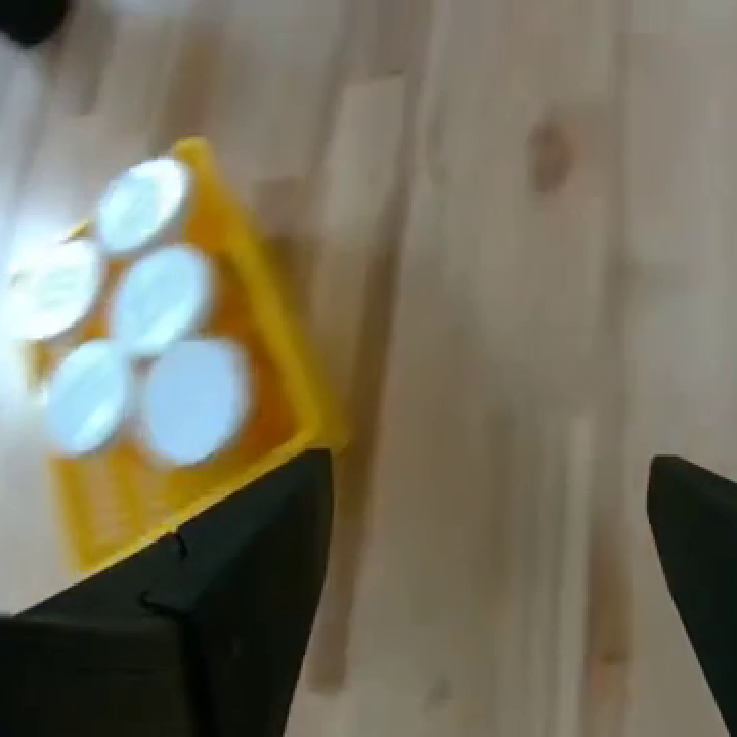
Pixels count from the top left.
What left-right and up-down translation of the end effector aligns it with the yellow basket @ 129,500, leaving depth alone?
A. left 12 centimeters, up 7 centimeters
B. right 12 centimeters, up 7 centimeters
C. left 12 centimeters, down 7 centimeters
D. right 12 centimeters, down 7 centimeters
C.
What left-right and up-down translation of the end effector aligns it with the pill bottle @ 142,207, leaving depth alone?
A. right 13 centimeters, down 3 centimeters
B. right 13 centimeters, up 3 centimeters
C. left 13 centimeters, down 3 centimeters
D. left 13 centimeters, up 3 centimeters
D.
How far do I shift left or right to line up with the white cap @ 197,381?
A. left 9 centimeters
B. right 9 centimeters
A.
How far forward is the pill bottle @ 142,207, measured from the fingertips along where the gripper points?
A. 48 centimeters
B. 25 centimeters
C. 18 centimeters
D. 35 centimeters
C.
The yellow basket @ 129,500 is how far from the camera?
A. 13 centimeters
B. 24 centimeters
B.
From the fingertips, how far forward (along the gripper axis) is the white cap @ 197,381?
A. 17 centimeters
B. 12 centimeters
B.
